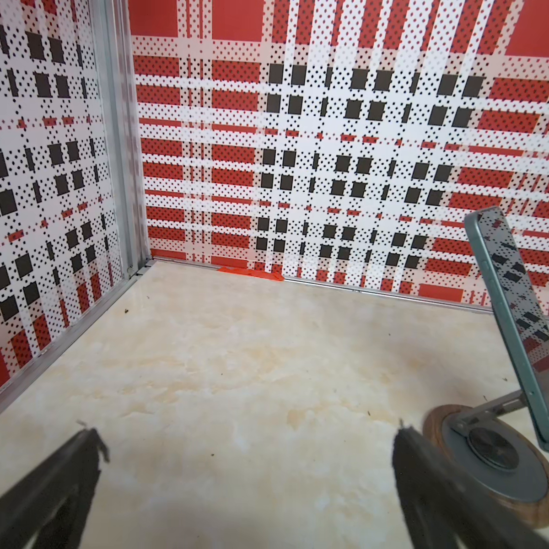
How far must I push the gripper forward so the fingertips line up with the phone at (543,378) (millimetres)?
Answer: Approximately 86 mm.
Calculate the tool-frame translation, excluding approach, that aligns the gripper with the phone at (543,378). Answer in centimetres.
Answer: Right 19.4 cm, then down 6.0 cm.
